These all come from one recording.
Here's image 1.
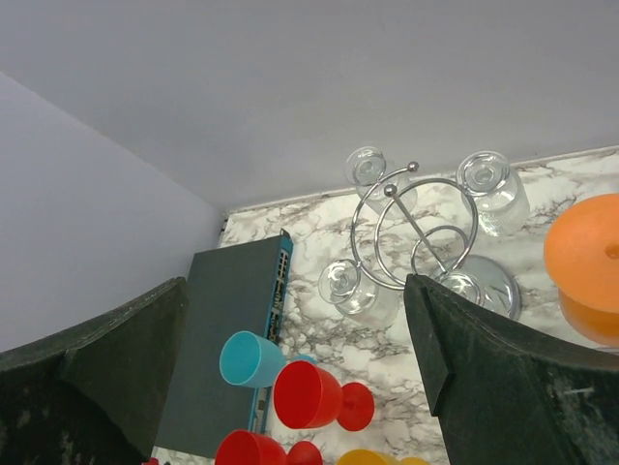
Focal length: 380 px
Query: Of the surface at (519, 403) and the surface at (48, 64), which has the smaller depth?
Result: the surface at (519, 403)
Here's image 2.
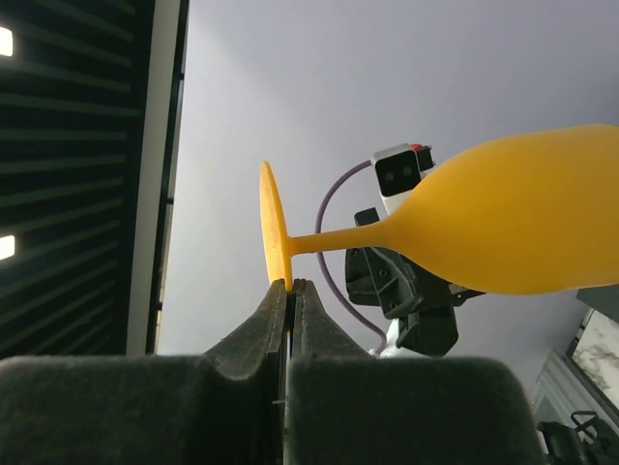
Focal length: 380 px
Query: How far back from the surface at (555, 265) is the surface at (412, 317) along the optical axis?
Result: 11.7 inches
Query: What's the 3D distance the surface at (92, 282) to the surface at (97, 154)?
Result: 35.0 inches
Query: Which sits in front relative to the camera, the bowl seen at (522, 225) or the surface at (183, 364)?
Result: the surface at (183, 364)
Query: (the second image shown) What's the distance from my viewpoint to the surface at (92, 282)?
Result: 103.0 inches
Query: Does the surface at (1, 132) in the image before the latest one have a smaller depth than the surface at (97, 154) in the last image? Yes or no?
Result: yes
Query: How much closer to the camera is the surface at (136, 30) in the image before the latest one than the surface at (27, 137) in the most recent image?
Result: 49.1 inches
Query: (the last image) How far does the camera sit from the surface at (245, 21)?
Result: 29.1 inches
